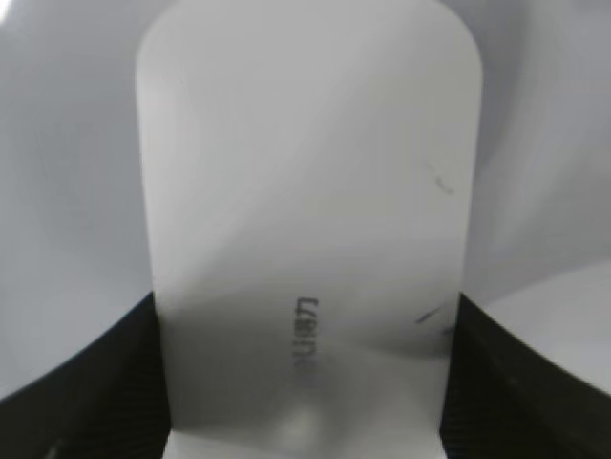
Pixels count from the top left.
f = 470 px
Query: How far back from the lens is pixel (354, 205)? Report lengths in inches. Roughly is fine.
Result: 3 inches
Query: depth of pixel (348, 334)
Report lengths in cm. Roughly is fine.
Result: 9 centimetres
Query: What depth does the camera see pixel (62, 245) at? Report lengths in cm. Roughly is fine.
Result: 13 centimetres
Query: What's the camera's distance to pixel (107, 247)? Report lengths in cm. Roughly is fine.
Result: 13 centimetres
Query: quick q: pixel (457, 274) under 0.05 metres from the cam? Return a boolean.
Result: false
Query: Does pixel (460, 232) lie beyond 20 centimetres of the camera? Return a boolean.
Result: false
